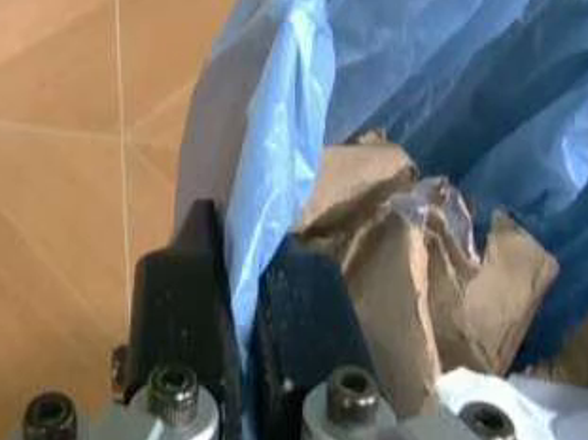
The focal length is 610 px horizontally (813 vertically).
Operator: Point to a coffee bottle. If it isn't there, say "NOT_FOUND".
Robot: NOT_FOUND
